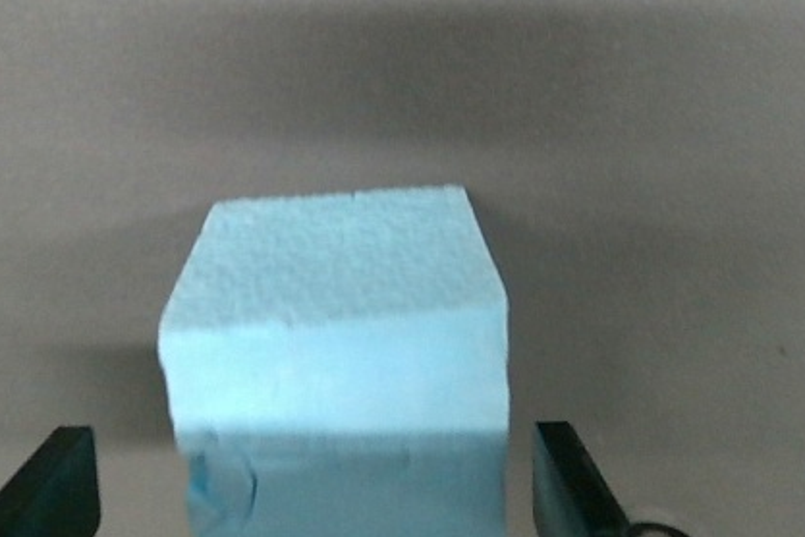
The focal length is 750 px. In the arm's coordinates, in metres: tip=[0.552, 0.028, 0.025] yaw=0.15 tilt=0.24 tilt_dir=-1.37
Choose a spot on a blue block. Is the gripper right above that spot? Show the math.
Blue block: pixel (338, 385)
Going straight down, the gripper lands at: (318, 472)
Error right in the picture: about 0.006 m
Error up in the picture: about 0.041 m
Picture right, in the arm's axes = (cos(yaw), sin(yaw)) = (cos(0.15), sin(0.15)) = (0.989, 0.149)
Picture up, in the arm's axes = (-sin(yaw), cos(yaw)) = (-0.149, 0.989)
Move = error right * picture right + error up * picture up = 0.006 * (0.989, 0.149) + 0.041 * (-0.149, 0.989) = (0.000, 0.041) m
Goal = tip + move = (0.552, 0.028) + (0.000, 0.041) = (0.552, 0.069) m
Length of the move = sqrt(0.000^2 + 0.041^2) = 0.041 m
Lined up (within 0.02 m)? 0.041 >= 0.02, so no
